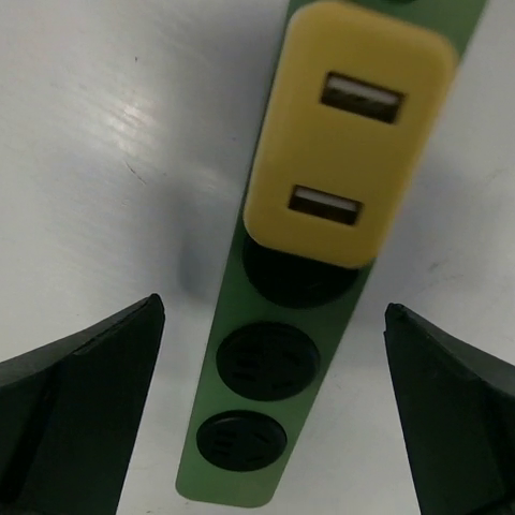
Stitching this image onto the left end of a panorama, would the yellow plug at (354,174) sit nearer the stitch line than the far edge?
(A) yes
(B) no

(A) yes

If a pan meant to centre the yellow plug at (354,174) went the wrong way, which edge of the view would the yellow plug at (354,174) drift toward, right or left?
(A) left
(B) right

(B) right

If they were matching objects, which would take up fewer pixels in this wrist-camera shot, the green power strip at (245,423) or the yellow plug at (354,174)?
(A) the yellow plug
(B) the green power strip

(B) the green power strip

Would the green power strip at (245,423) have a smaller row number than the yellow plug at (354,174) in an image array where row 0 is the top?
(A) yes
(B) no

(B) no

